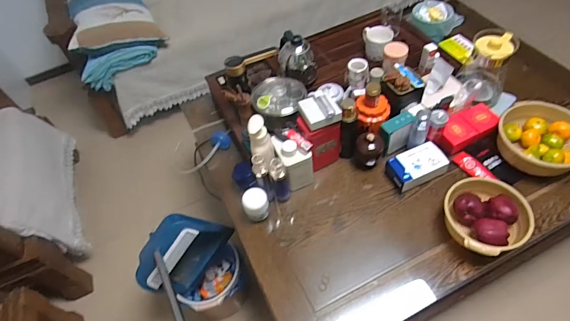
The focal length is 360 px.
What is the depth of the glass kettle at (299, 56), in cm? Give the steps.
Endpoints: (287, 30), (308, 88)
Physical size ≈ 20.6 cm
Size in the image = √((308 − 287)² + (88 − 30)²) = 62 px
Depth = focal length × physical size ÷ size in the image = 360 × 20.6 ÷ 62 = 119.6 cm
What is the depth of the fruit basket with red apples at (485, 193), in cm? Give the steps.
Endpoints: (443, 216), (534, 217)
Physical size ≈ 23.7 cm
Size in the image = √((534 − 443)² + (217 − 216)²) = 91 px
Depth = focal length × physical size ÷ size in the image = 360 × 23.7 ÷ 91 = 93.8 cm
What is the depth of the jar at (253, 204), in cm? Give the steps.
Endpoints: (255, 186), (255, 222)
Physical size ≈ 10.0 cm
Size in the image = 222 − 186 = 36 px
Depth = focal length × physical size ÷ size in the image = 360 × 10.0 ÷ 36 = 100.0 cm
